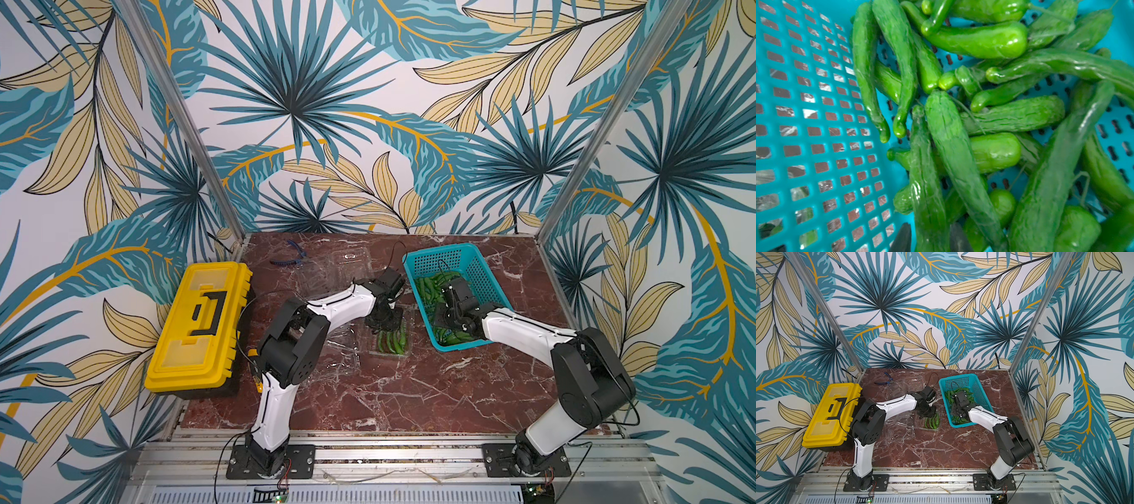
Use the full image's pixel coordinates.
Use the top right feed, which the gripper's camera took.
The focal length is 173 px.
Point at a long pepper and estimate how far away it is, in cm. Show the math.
Position in the image: (927, 181)
Endpoints: (911, 193), (941, 190)
Span in the image = √((941 - 911)² + (193 - 190)²) = 30 px
Actual span ≈ 1.9 cm
Depth = focal length · actual span / span in the image = 173 · 1.9 / 30 = 11.0 cm
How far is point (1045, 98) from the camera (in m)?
0.12
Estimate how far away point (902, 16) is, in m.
0.13
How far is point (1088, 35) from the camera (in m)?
0.11
